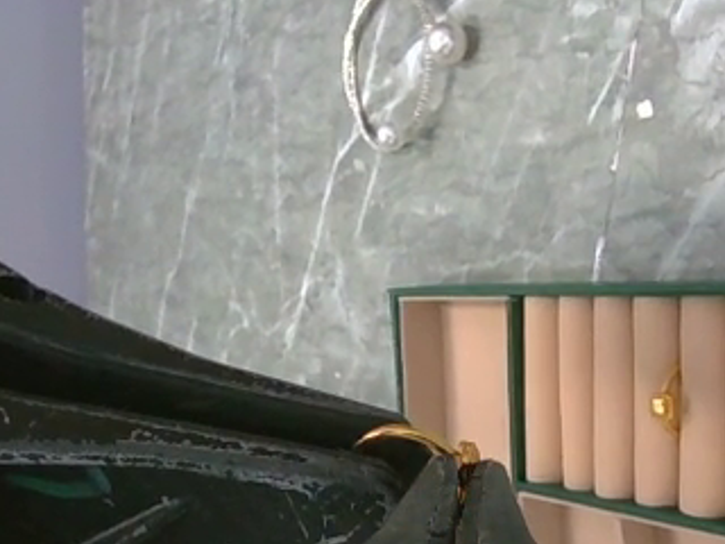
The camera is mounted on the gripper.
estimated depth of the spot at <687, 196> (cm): 26.0
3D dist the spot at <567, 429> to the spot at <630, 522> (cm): 3.6
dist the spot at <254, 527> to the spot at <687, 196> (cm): 17.4
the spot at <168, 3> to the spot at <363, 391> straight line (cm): 28.2
